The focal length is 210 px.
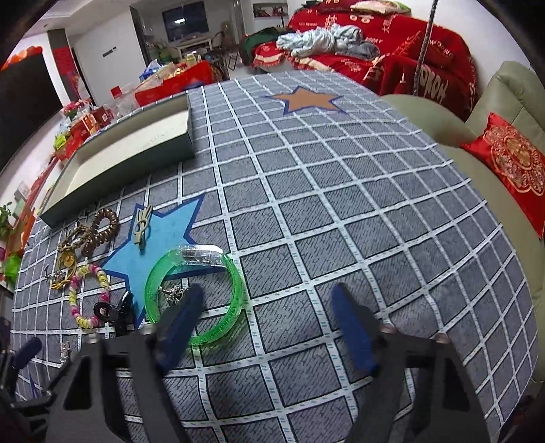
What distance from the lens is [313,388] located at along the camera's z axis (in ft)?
0.327

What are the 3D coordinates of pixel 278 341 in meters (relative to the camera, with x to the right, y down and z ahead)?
(0.007, 0.068, 0.119)

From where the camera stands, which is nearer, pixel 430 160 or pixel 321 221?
pixel 321 221

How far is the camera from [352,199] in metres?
0.179

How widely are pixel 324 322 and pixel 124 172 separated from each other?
0.270 metres

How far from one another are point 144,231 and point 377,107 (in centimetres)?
41.4

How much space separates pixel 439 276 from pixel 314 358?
122 mm

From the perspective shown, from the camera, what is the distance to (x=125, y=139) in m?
0.314

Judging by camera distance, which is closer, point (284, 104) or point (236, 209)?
point (236, 209)

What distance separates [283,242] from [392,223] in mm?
98

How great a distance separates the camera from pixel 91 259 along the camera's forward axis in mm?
170

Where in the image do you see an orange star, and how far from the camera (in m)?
(305, 100), 0.314 m

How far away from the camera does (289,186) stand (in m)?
0.193

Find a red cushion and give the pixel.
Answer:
[510,163]

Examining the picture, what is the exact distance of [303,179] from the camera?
7.77 inches

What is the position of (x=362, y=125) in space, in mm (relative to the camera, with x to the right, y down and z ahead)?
(139, -156, 255)

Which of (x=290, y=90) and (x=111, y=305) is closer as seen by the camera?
(x=111, y=305)

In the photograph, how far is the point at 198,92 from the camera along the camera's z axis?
1.356 ft

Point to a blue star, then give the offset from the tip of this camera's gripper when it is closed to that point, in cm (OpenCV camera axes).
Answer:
(163, 235), offset (-9.6, -3.4, 4.7)

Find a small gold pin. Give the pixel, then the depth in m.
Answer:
(141, 227), 0.181 m

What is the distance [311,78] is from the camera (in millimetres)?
398

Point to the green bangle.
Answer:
(235, 289)
